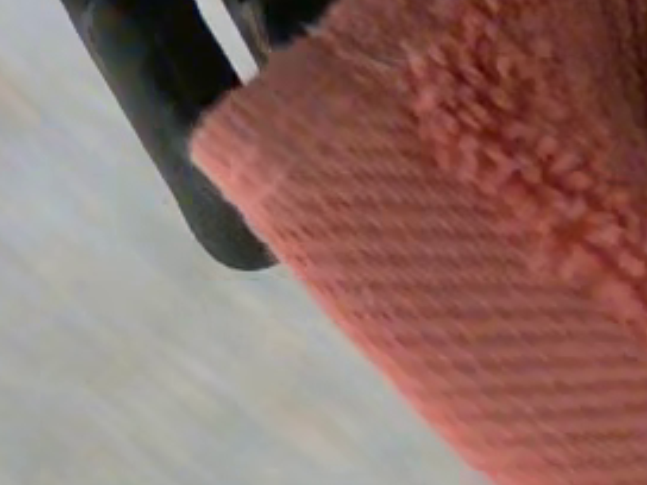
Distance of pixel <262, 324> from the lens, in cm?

55.5 cm

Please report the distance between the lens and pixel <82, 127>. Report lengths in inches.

21.5 in

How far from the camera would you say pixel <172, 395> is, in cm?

55.0 cm

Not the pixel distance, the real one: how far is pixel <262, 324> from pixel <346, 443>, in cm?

8.6 cm

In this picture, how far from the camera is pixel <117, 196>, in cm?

54.7 cm

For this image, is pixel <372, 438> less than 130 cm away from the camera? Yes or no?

yes

